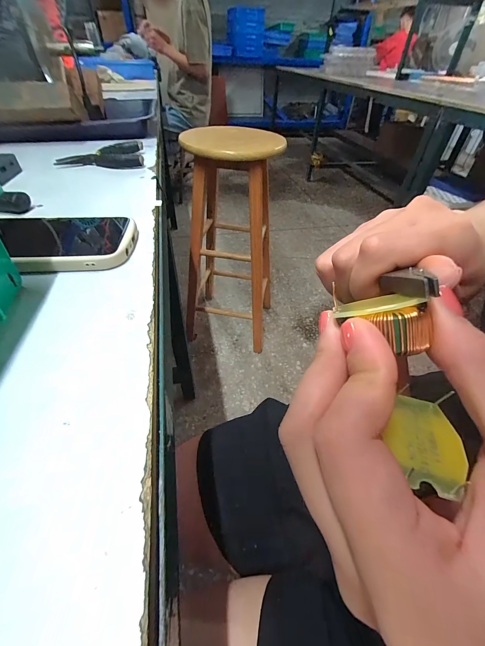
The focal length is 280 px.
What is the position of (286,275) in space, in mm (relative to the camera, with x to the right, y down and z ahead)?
(237, -254, 1489)

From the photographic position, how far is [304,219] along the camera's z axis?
2.023m

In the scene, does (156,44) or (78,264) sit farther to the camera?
(156,44)

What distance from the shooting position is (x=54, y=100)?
1.492ft

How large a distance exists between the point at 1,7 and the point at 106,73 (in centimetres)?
95.2

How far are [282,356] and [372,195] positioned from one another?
6.639ft

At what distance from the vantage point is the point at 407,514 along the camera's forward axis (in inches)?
2.50

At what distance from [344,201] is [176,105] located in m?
1.434

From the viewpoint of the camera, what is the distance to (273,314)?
1.271m

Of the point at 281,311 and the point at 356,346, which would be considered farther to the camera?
the point at 281,311

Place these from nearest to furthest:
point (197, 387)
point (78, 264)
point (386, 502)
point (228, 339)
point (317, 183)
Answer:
point (386, 502) < point (78, 264) < point (197, 387) < point (228, 339) < point (317, 183)

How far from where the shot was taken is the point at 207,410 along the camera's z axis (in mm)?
911

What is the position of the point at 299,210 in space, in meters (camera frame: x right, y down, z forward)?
(0.437, -0.863, 2.130)

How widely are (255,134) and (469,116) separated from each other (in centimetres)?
100.4

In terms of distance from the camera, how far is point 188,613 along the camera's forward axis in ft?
0.798

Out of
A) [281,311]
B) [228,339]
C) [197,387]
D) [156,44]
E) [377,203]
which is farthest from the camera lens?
[377,203]

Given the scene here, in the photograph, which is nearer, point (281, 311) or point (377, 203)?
point (281, 311)

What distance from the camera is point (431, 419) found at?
9.3 cm

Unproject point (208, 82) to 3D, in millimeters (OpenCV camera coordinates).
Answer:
(-204, -1456, 1678)

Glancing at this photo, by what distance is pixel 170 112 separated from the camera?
1.732 m

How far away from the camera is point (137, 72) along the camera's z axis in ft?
4.610

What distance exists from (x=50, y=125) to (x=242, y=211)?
158.9cm

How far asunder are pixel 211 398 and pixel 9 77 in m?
0.879
